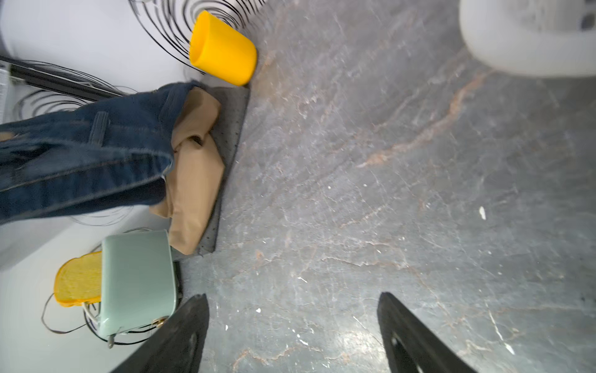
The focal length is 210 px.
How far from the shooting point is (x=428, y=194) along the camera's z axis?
18.9cm

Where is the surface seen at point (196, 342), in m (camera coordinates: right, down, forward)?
(-0.039, 0.059, 0.085)

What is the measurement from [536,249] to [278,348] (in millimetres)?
304

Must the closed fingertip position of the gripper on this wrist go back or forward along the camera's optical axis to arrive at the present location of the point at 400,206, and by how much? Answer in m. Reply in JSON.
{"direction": "forward", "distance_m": 0.109}

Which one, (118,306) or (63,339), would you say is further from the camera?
(63,339)

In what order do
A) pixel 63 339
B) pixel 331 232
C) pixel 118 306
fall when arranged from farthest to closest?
1. pixel 63 339
2. pixel 118 306
3. pixel 331 232

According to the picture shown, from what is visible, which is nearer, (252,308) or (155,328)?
(252,308)

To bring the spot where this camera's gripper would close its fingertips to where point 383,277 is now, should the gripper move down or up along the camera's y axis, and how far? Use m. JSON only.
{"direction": "down", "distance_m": 0.035}

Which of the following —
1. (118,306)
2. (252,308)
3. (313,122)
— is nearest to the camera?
(313,122)

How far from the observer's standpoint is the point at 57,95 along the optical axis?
60.4cm

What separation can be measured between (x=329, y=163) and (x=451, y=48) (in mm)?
152

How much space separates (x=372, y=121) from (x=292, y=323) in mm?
264

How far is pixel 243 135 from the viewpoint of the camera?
41.5 cm

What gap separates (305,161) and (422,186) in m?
0.148

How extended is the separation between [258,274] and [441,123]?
1.026 ft

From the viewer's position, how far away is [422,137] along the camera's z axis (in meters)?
0.196

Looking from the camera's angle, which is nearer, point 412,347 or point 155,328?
point 412,347

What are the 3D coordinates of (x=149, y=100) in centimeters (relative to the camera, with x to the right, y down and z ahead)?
(-24.5, -13.6, 35.7)

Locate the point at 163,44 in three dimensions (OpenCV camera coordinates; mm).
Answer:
(-330, -338, 532)

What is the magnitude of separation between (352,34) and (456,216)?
0.736 feet

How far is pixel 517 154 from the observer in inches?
5.99

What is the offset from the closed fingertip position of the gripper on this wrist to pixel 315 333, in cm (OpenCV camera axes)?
(2.8, 12.0, 16.6)

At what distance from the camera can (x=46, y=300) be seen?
1.772 ft

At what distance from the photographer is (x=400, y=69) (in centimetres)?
21.5

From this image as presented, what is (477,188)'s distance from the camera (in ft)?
0.545

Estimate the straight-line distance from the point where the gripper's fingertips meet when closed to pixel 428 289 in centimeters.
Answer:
15.2

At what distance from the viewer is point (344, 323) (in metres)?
0.235
